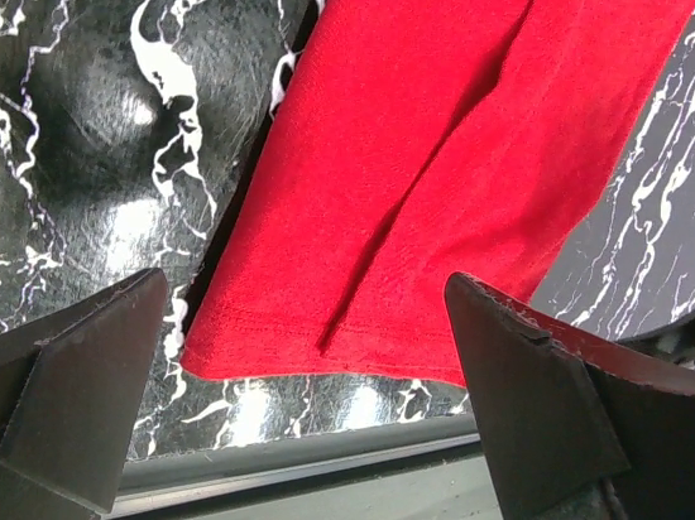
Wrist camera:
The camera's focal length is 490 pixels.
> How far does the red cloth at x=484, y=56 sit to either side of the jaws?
right 8 centimeters
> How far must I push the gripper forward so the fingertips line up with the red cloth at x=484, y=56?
about 12 centimeters
